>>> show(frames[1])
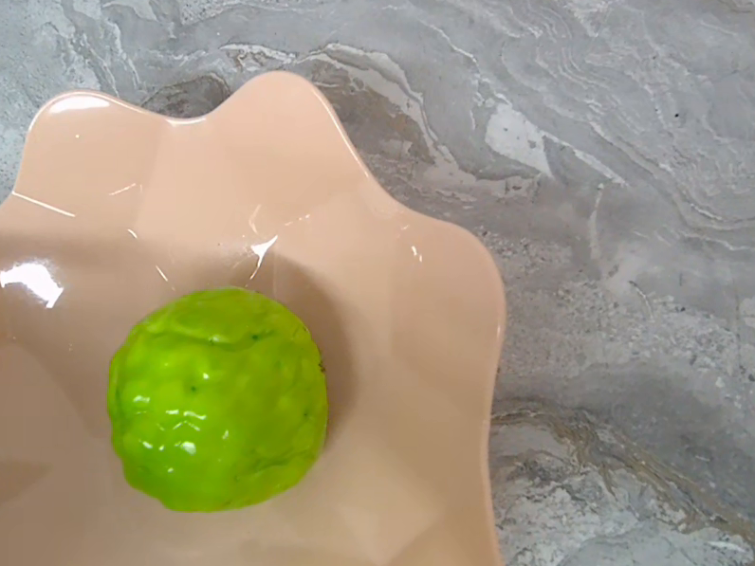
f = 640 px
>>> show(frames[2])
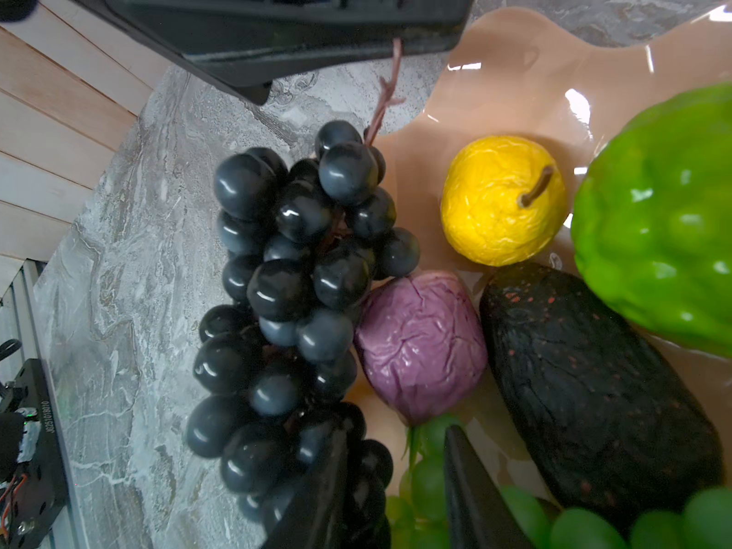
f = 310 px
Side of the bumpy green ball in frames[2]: right.
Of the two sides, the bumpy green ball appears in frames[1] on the left.
